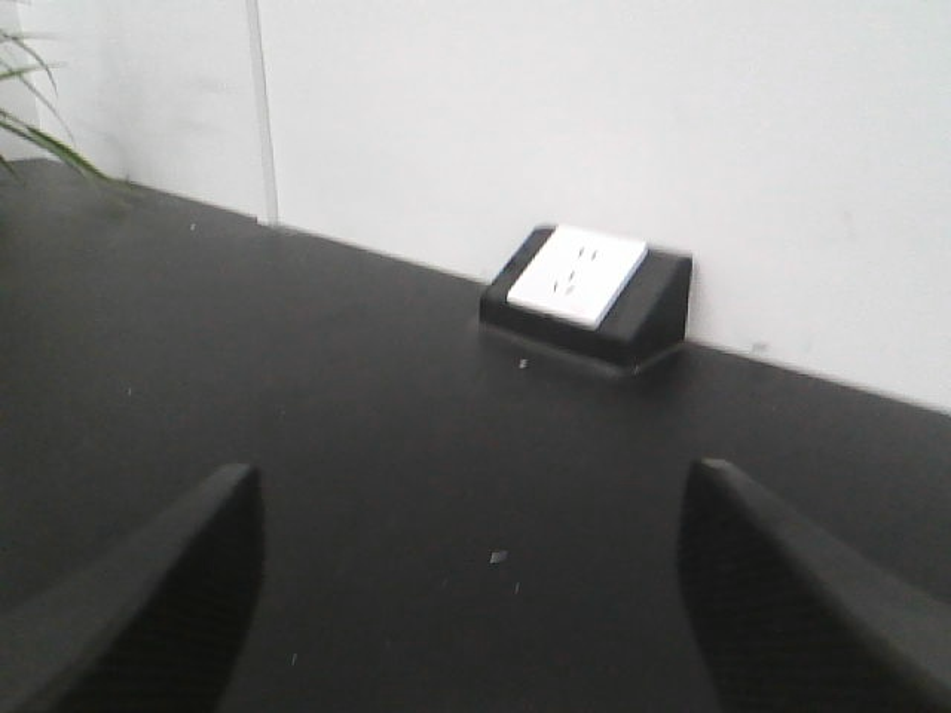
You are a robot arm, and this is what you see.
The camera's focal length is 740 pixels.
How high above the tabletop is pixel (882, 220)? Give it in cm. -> 11.1
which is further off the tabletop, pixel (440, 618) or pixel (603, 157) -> pixel (603, 157)
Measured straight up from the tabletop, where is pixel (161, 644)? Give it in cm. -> 16.7
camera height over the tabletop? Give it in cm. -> 22.9
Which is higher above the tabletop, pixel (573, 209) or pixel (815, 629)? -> pixel (815, 629)
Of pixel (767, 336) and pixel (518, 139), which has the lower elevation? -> pixel (767, 336)
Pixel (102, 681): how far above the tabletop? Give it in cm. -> 17.4
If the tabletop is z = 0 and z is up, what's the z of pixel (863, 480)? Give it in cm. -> 0.0
